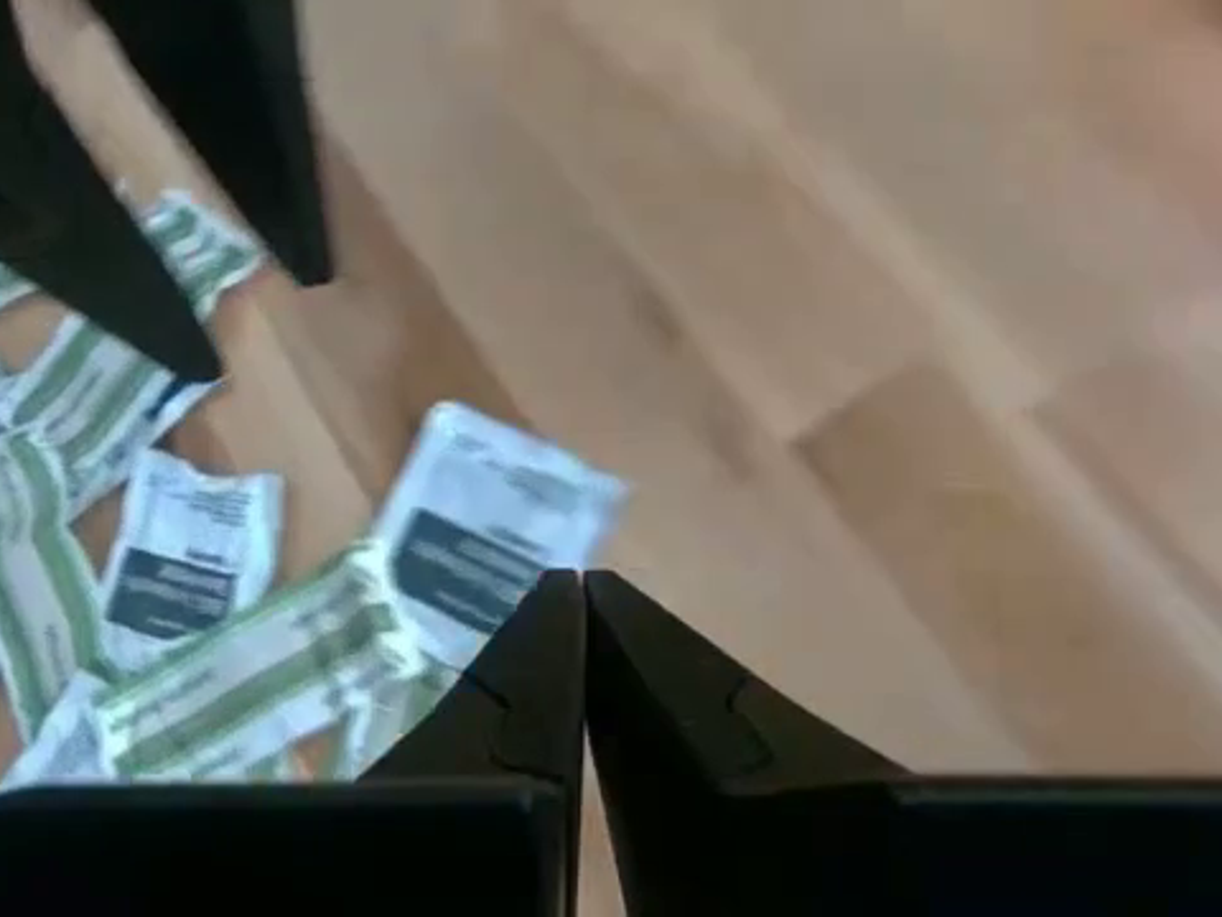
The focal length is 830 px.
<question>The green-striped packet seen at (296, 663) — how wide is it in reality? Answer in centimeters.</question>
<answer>3.4 centimetres.</answer>
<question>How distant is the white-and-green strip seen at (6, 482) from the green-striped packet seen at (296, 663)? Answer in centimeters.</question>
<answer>9.9 centimetres.</answer>
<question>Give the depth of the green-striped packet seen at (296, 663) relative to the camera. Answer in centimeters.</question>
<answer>19.5 centimetres.</answer>
